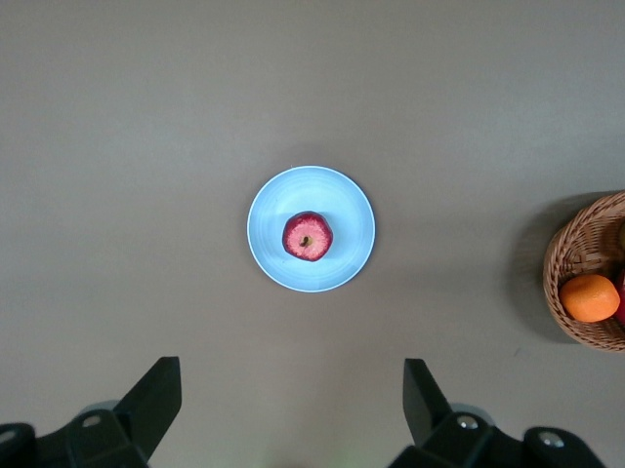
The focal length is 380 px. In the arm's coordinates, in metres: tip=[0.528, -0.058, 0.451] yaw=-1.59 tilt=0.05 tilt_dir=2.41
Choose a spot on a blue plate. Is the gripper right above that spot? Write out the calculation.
Blue plate: at (355, 210)
Going straight down, the gripper lands at: (316, 249)
Gap right in the image ≈ 0.060 m
Gap up in the image ≈ 0.051 m
Image right, in the arm's axes = (cos(yaw), sin(yaw)) = (cos(-1.59), sin(-1.59)) = (-0.019, -1.000)
Image up, in the arm's axes = (-sin(yaw), cos(yaw)) = (1.000, -0.019)
Move = gap right · image right + gap up · image up = 0.060 · (-0.019, -1.000) + 0.051 · (1.000, -0.019) = (0.050, -0.061) m
Target = tip + move = (0.528, -0.058) + (0.050, -0.061) = (0.578, -0.119) m
Length of the move = √(0.050² + (-0.061)²) = 0.079 m
Lined up (within 0.02 m)? 0.079 ≥ 0.02, so no
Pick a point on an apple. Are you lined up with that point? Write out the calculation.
Apple: at (308, 237)
Going straight down, the gripper lands at: (316, 249)
Gap right in the image ≈ -0.011 m
Gap up in the image ≈ 0.018 m
Image right, in the arm's axes = (cos(yaw), sin(yaw)) = (cos(-1.59), sin(-1.59)) = (-0.019, -1.000)
Image up, in the arm's axes = (-sin(yaw), cos(yaw)) = (1.000, -0.019)
Move = gap right · image right + gap up · image up = -0.011 · (-0.019, -1.000) + 0.018 · (1.000, -0.019) = (0.018, 0.011) m
Target = tip + move = (0.528, -0.058) + (0.018, 0.011) = (0.546, -0.047) m
Length of the move = √(0.018² + 0.011²) = 0.021 m
Lined up (within 0.02 m)? 0.021 ≥ 0.02, so no
